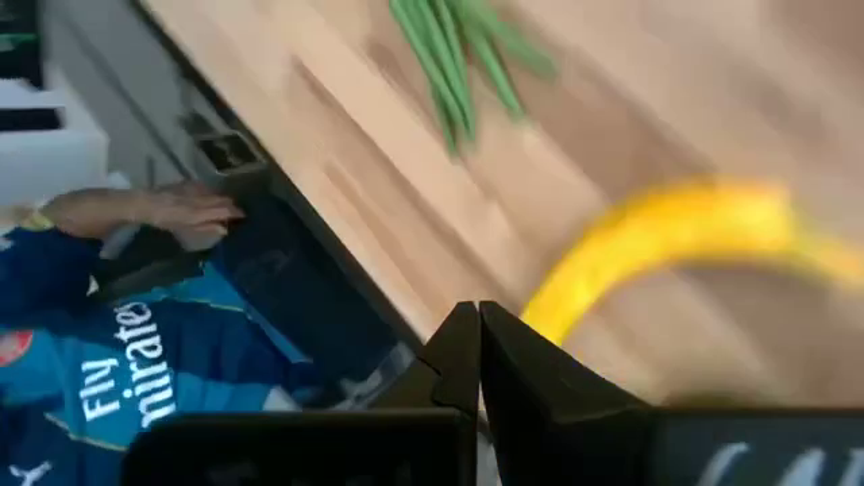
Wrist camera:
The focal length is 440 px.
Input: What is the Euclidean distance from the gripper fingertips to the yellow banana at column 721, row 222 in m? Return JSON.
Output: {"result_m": 0.145}
